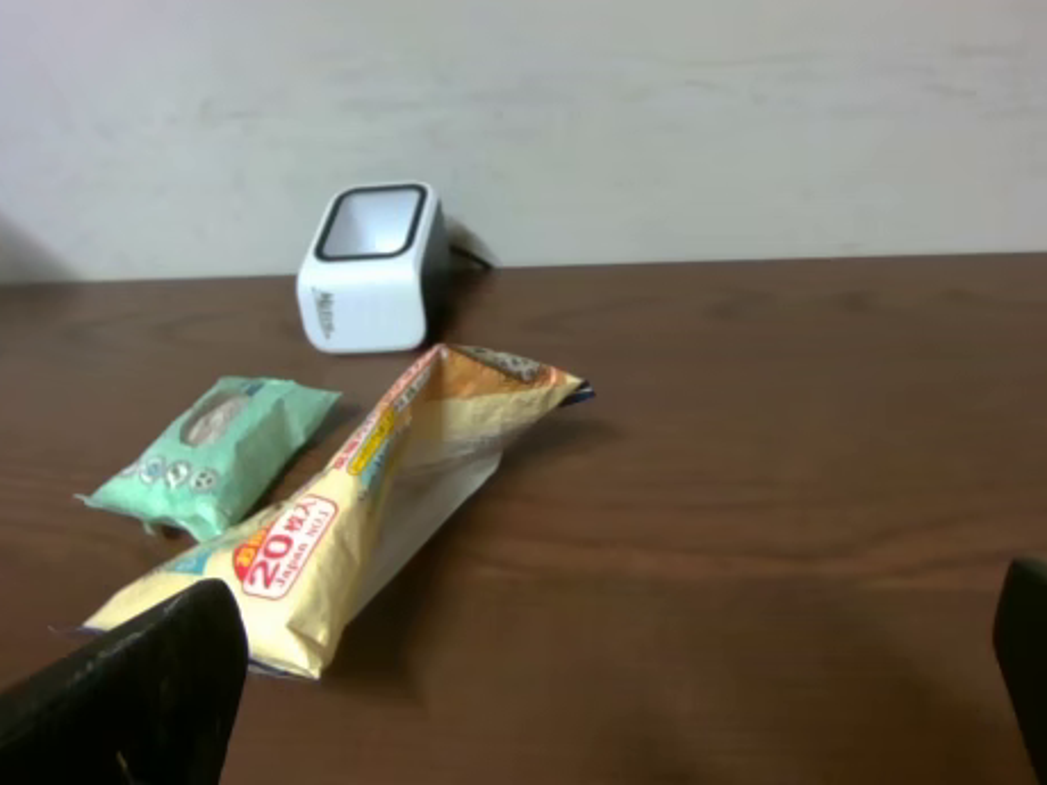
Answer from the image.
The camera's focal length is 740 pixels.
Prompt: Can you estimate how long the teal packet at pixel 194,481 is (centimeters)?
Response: 10.2 cm or so.

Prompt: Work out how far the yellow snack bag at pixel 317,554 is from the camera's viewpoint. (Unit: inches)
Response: About 9.8 in.

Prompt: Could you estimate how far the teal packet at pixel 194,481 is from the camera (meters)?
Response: Estimated at 0.357 m.

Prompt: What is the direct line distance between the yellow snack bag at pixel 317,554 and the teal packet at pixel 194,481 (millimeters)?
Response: Around 150 mm.

